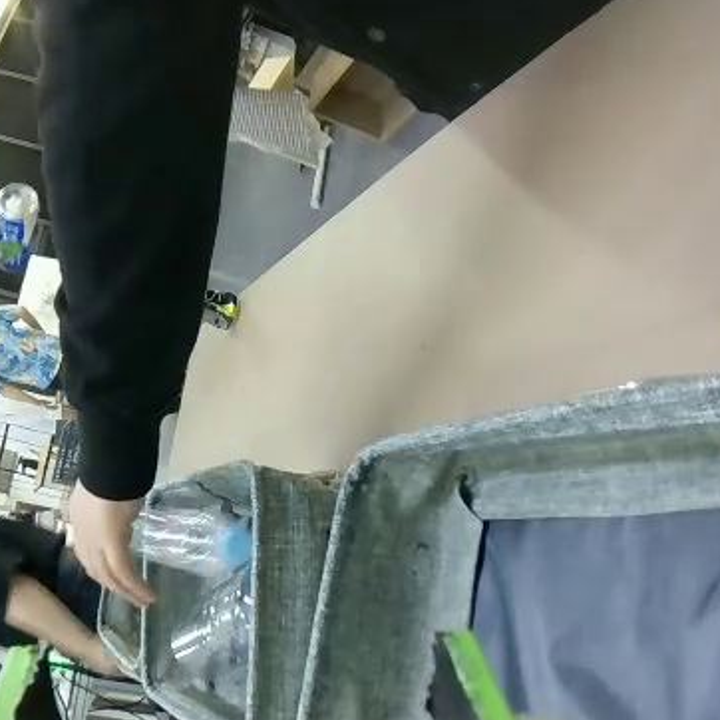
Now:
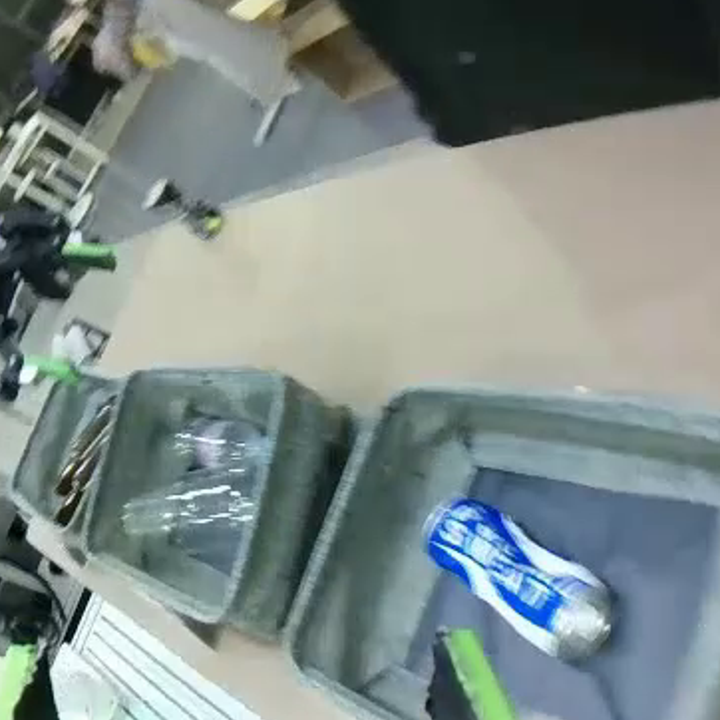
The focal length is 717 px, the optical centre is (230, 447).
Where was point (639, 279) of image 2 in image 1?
[615, 228]
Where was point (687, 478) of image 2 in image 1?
[716, 475]
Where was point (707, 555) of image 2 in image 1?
out of view
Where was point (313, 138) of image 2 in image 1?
[362, 185]
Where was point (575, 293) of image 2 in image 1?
[552, 272]
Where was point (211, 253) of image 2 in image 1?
[234, 341]
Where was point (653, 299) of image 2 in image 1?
[636, 247]
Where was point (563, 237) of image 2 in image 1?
[527, 210]
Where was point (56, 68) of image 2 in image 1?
hidden
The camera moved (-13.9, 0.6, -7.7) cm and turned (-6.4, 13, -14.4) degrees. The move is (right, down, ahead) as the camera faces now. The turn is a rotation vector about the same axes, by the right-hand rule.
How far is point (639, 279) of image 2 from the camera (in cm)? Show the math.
Same point in image 1: (615, 228)
Lens distortion: too large to triangulate
Depth ≈ 46.4 cm
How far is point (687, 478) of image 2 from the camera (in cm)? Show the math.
Same point in image 1: (716, 475)
Lens distortion: too large to triangulate
Depth ≈ 38.1 cm
